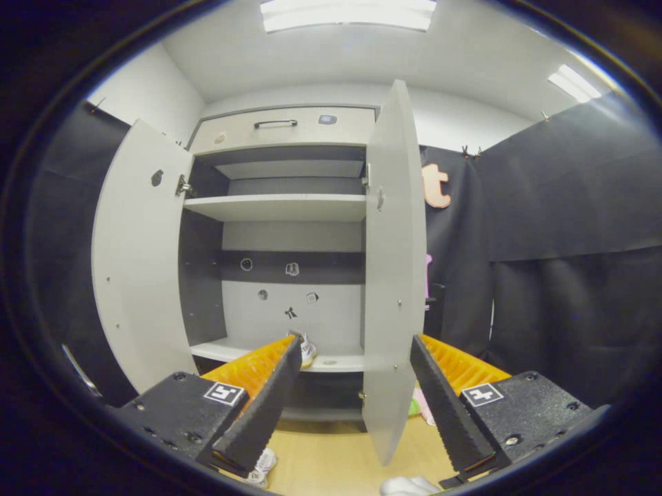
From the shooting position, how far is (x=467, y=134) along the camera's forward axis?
42.78 inches

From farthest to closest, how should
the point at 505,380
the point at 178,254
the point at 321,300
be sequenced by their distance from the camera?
the point at 321,300 → the point at 178,254 → the point at 505,380

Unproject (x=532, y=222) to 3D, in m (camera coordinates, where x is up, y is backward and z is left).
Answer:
(0.146, -0.684, -0.915)

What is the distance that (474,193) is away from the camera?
102.5 cm

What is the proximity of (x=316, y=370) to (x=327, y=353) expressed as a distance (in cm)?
16.3

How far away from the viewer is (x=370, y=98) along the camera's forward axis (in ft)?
3.827

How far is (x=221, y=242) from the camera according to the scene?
2.427 feet

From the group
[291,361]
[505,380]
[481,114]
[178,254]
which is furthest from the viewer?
[481,114]

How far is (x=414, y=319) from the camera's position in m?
0.193

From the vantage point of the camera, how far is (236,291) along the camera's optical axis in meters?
0.734

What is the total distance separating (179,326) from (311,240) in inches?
20.64

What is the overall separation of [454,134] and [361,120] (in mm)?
1045

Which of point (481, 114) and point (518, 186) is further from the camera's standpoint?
point (481, 114)

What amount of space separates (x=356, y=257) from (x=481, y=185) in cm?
93.5

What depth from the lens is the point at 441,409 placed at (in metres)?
0.064

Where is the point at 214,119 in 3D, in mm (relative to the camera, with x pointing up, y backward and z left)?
(430, -476, 361)

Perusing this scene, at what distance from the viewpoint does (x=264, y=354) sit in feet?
0.385

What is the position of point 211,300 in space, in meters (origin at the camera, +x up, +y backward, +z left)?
(-0.194, -0.638, 0.404)

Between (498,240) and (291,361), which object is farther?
(498,240)

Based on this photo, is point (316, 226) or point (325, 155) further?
point (316, 226)

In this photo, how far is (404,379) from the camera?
18.9cm

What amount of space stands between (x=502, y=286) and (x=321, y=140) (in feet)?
3.707

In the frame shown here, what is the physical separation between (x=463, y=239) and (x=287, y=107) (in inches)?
41.56
